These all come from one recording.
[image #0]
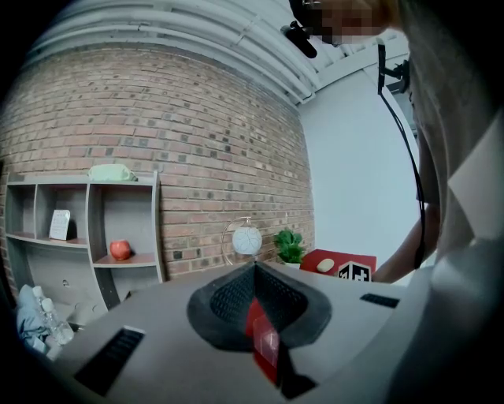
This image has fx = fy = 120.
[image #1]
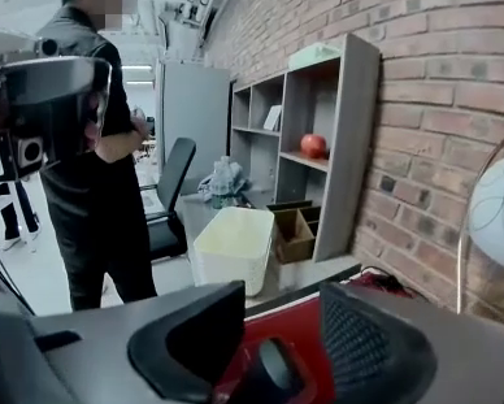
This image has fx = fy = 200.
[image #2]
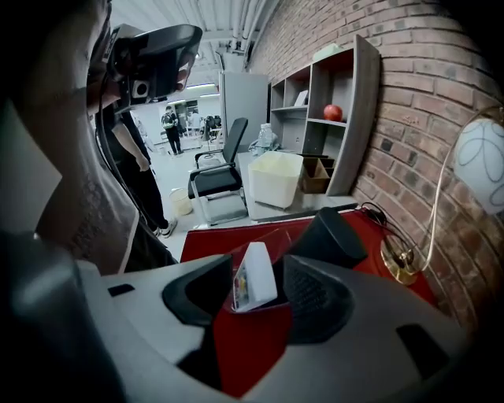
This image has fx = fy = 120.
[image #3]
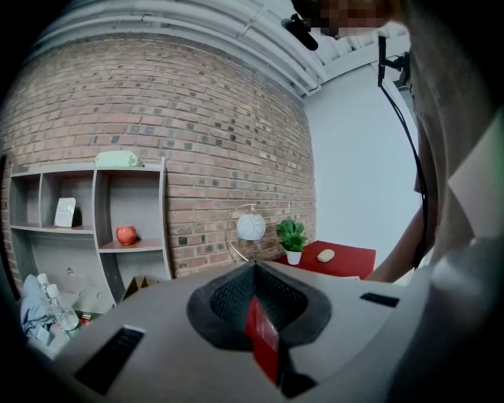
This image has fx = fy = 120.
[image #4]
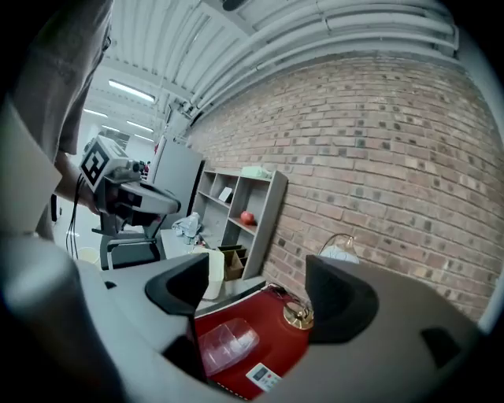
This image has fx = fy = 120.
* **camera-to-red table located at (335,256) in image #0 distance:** 89.9 cm
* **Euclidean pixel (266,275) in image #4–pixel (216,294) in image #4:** 34.5 cm
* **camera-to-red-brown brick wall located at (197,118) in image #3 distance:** 54.9 cm
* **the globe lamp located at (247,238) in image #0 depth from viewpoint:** 46.9 cm
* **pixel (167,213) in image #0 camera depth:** 47.6 cm
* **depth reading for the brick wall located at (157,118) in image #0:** 44.8 cm
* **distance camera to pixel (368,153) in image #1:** 46.4 cm
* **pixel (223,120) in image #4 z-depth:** 146.4 cm
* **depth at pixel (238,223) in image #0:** 69.7 cm
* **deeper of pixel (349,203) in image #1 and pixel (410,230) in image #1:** pixel (349,203) in image #1
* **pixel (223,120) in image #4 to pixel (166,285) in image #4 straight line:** 186.6 cm
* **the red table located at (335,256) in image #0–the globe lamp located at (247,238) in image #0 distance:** 96.1 cm
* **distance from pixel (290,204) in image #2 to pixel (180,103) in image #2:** 525.6 cm
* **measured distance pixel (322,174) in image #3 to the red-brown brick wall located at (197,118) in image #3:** 132.5 cm
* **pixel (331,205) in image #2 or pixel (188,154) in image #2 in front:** pixel (331,205) in image #2
